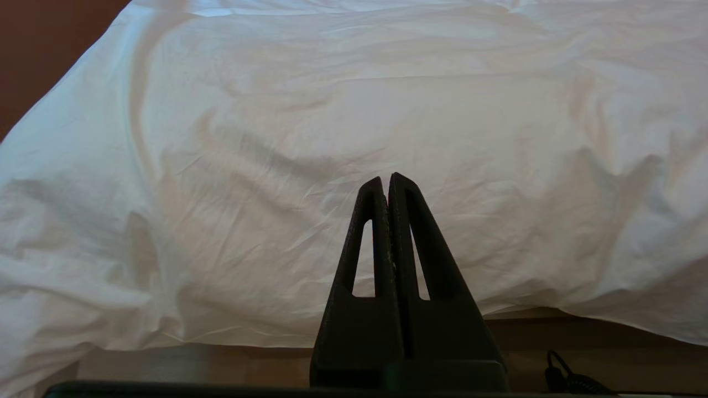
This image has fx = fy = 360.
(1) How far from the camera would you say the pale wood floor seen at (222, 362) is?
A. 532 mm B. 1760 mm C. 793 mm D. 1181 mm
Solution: C
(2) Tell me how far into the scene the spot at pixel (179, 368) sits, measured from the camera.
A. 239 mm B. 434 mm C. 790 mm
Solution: C
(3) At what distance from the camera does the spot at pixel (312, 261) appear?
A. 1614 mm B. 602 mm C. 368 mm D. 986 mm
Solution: C
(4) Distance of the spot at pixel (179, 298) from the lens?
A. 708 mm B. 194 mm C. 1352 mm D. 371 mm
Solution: D
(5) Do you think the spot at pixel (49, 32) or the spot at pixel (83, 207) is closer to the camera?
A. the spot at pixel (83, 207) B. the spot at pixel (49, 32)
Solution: A
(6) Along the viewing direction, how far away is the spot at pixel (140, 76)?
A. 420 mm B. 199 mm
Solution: A
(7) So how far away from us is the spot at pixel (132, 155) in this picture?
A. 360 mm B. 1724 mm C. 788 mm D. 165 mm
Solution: A
